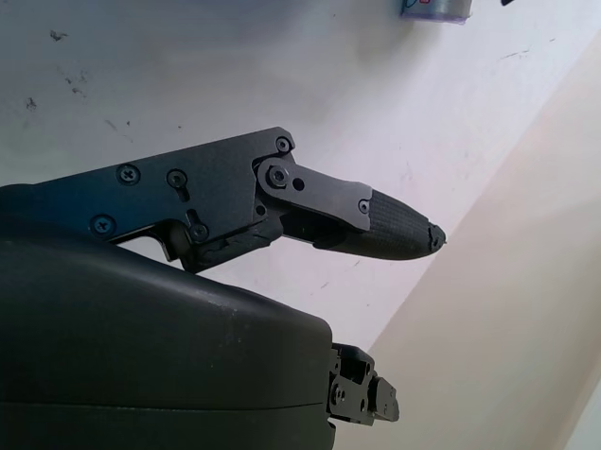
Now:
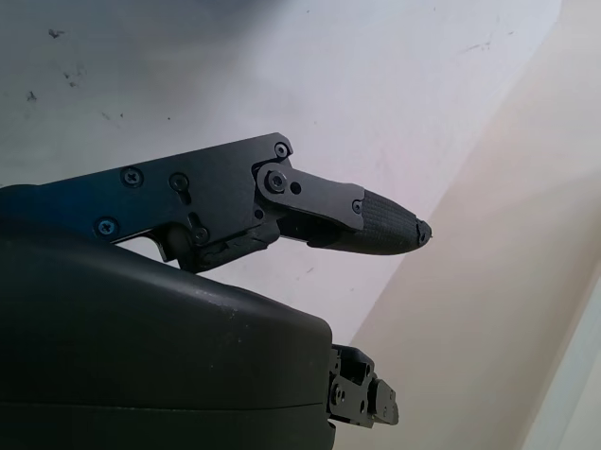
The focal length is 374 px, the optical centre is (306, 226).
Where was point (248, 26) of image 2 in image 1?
[267, 30]
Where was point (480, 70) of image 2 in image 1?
[516, 78]
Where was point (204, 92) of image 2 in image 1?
[218, 98]
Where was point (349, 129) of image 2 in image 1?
[373, 140]
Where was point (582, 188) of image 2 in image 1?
out of view
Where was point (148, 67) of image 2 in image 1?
[157, 72]
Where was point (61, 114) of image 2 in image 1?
[63, 121]
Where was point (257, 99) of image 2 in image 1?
[275, 107]
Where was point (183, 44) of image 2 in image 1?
[196, 48]
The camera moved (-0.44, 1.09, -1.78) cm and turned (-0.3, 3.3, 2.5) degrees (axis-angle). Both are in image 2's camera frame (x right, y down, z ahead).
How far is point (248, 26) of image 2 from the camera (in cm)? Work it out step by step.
In image 1: (267, 30)
Lens distortion: small
With the camera's turn undone = (267, 30) rotated by (0.3, -3.3, -2.5) degrees = (236, 28)
Disparity in x = 236 − 248 = -12 px
Pixels from centre = 236 − 306 = -70 px
Depth = (focal length × move right − pixels from centre × move ahead) ÷ disparity = (374 × (-0.44) − (-70) × (-1.78)) ÷ (-12) = (-164.56 − 124.6) ÷ (-12) = -289.16 ÷ (-12) = 24.1 cm
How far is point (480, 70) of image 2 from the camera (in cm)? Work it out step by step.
In image 1: (516, 78)
Lens distortion: small
With the camera's turn undone = (516, 78) rotated by (0.3, -3.3, -2.5) degrees = (483, 72)
Disparity in x = 483 − 480 = 3 px, too small to triangulate
Depth ≈ 53.3 cm
